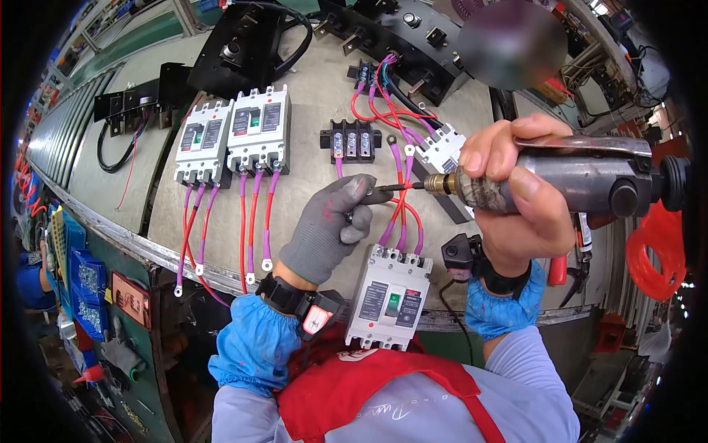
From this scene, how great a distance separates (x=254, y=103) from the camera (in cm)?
31.4

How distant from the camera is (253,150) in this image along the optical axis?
1.013 feet

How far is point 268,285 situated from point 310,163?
0.714 ft

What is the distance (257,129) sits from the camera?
30.3 centimetres

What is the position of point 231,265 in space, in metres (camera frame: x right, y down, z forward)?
(-0.211, 0.083, 0.338)

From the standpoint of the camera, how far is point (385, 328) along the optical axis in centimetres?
28.3

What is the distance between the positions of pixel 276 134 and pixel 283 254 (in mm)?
181

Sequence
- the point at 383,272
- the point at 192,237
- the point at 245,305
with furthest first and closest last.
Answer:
the point at 192,237 → the point at 383,272 → the point at 245,305

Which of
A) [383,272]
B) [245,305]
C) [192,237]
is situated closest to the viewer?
[245,305]

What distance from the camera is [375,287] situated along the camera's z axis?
0.288m

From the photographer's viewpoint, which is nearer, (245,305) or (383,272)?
(245,305)

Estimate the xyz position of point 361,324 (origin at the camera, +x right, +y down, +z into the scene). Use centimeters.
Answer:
(0.8, 14.4, 28.1)

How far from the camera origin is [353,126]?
1.250 feet

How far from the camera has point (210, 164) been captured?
29.6 cm

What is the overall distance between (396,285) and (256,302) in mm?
180

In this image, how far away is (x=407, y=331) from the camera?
0.285 meters

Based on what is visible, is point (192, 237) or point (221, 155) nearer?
point (221, 155)

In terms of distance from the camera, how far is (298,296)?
0.245 metres

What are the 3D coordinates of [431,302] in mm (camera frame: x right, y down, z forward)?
(133, 151, 363)

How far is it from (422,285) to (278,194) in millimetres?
267

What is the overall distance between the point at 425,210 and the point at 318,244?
216 millimetres

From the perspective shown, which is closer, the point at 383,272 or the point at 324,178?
the point at 383,272

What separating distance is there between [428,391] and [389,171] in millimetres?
333
